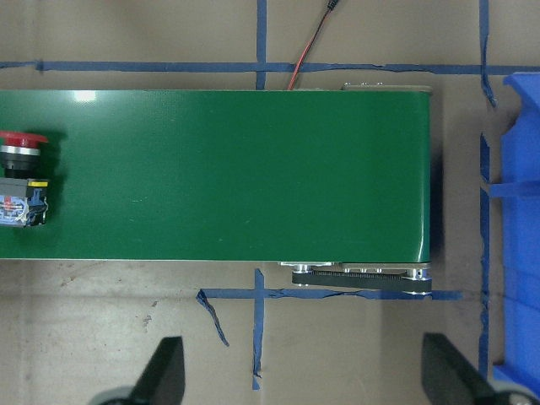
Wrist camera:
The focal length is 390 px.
### If one person said the green belt at 237,169 is left of the red button at 21,180 and another said the red button at 21,180 is left of the green belt at 237,169, which claim would be wrong, the second claim or the first claim?
the first claim

### To remove the red button at 21,180 from the shot by discarding one half, left or right, which half goes?
left

